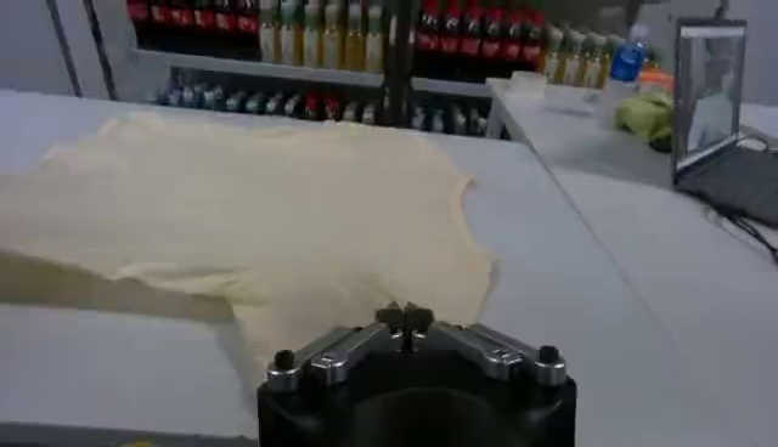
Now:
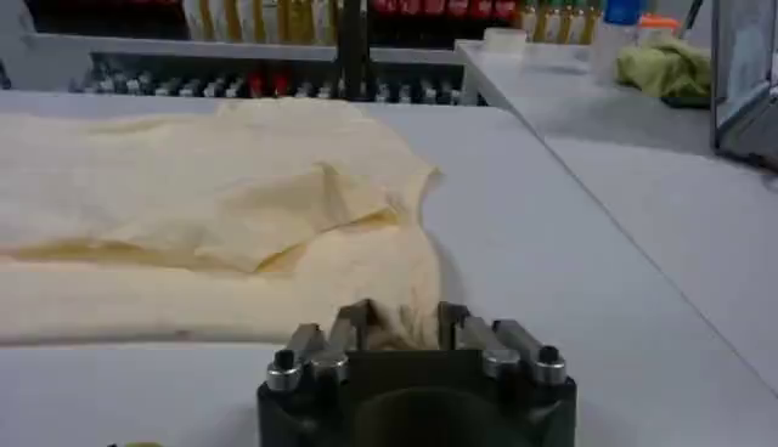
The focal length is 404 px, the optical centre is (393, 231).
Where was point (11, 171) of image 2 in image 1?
[203, 167]
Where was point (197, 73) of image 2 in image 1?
[260, 88]
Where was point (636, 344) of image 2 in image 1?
[587, 291]
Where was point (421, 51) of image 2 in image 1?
[456, 84]
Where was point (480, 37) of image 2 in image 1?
[508, 76]
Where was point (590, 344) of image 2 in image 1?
[561, 289]
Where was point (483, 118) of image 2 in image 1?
[507, 150]
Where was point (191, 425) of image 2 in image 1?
[358, 301]
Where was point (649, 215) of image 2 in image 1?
[615, 226]
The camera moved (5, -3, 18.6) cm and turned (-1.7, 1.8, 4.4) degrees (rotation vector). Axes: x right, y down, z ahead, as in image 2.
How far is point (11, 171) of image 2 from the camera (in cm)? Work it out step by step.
In image 1: (203, 167)
Lens distortion: small
Without the rotation = (203, 167) rotated by (1.7, -1.8, -4.4) degrees = (181, 169)
Disparity in x = 181 − 11 = 170 px
Pixels from centre = 181 − 393 = -212 px
Depth = (focal length × move right − pixels from centre × move ahead) / disparity = (404 × 5 − (-212) × 18.6) / 170 = (2020 − (-3943.2)) / 170 = 5963.2 / 170 = 35.1 cm
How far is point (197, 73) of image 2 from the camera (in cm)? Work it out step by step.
In image 1: (260, 88)
Lens distortion: small
Without the rotation = (260, 88) rotated by (1.7, -1.8, -4.4) degrees = (233, 84)
Disparity in x = 233 − 197 = 36 px
Pixels from centre = 233 − 393 = -160 px
Depth = (focal length × move right − pixels from centre × move ahead) / disparity = (404 × 5 − (-160) × 18.6) / 36 = (2020 − (-2976)) / 36 = 4996 / 36 = 138.8 cm
